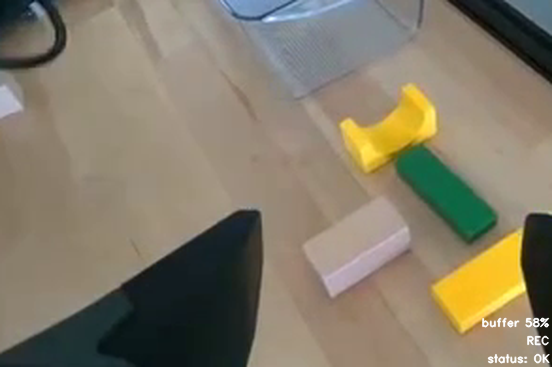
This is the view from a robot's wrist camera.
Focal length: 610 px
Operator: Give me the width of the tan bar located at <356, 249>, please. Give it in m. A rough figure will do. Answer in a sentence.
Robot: The real-world width of the tan bar located at <356, 249> is close to 0.04 m.
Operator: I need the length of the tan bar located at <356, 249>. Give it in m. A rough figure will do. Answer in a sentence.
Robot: The maximum extent of the tan bar located at <356, 249> is roughly 0.06 m.
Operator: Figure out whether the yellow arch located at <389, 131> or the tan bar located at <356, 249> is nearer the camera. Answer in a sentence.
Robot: Of the yellow arch located at <389, 131> and the tan bar located at <356, 249>, the one nearer the lens is the tan bar.
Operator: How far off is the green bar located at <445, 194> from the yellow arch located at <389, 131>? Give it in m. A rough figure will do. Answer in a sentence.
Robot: Measured in 3D, the distance from the yellow arch located at <389, 131> to the green bar located at <445, 194> is 0.06 m.
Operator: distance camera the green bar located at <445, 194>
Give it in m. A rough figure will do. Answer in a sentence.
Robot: Seen from the camera, the green bar located at <445, 194> lies at a depth of 0.39 m.
